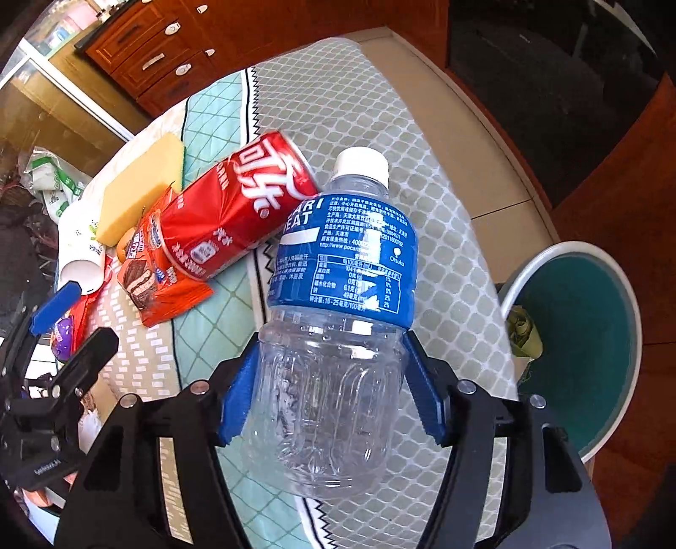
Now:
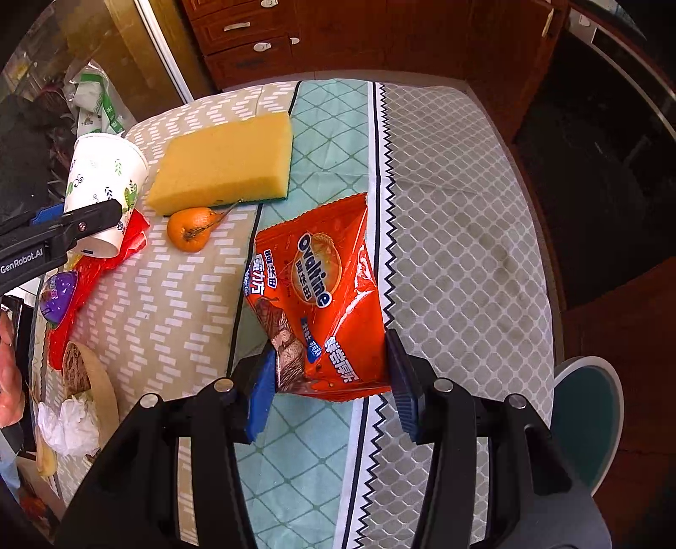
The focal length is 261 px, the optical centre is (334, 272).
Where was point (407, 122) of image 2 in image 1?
[275, 89]
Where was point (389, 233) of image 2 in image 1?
hidden
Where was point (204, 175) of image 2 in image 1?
[125, 205]
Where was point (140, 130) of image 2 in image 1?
[90, 189]
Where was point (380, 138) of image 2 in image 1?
[250, 114]
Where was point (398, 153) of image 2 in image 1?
[264, 120]
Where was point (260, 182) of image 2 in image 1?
[155, 191]
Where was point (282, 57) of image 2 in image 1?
[204, 71]
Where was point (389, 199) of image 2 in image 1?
hidden
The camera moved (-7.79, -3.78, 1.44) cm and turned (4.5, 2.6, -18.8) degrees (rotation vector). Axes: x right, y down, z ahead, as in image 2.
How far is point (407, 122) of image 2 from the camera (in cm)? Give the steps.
Match in image 1: (275, 89)
Lens distortion: too large to triangulate
Depth by eye ≈ 20.7 cm
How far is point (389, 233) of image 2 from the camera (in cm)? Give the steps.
Match in image 1: hidden, so can't triangulate
Depth by eye ≈ 16.6 cm
